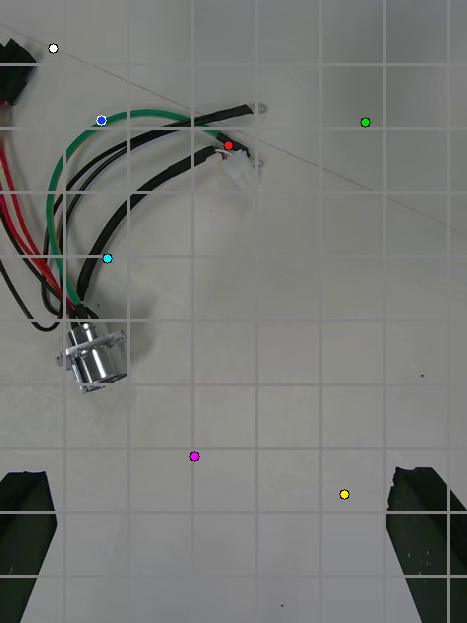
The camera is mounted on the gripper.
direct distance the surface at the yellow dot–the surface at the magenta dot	95 millimetres
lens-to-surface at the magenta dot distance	218 millimetres
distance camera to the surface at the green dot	194 millimetres
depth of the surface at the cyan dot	197 millimetres
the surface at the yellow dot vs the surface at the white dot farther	The surface at the yellow dot
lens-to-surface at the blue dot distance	186 millimetres
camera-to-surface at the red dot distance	191 millimetres
